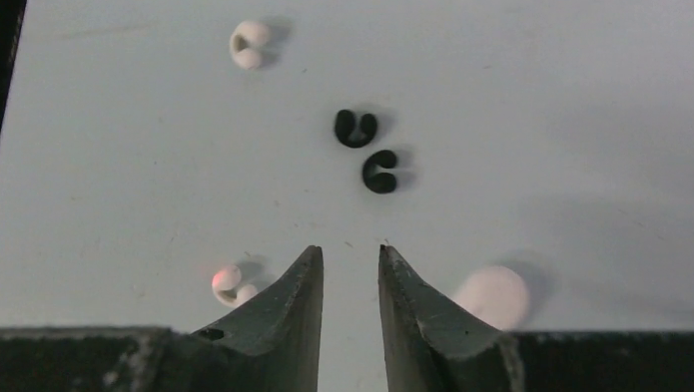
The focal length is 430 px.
depth reading for pixel <480, 6> (inches) ... 10.8
pixel <51, 212> z distance from camera (inches) ... 10.2
camera distance pixel <370, 107> minus pixel <311, 323> (inches) ... 6.4
lens-to-pixel <90, 48> distance (inches) ... 10.4
pixel <597, 212> depth (from camera) (inches) ... 10.8
pixel <169, 266> distance from lens (inches) ... 10.3
3D distance between pixel <90, 48> and pixel <597, 212> (inches) ... 13.1
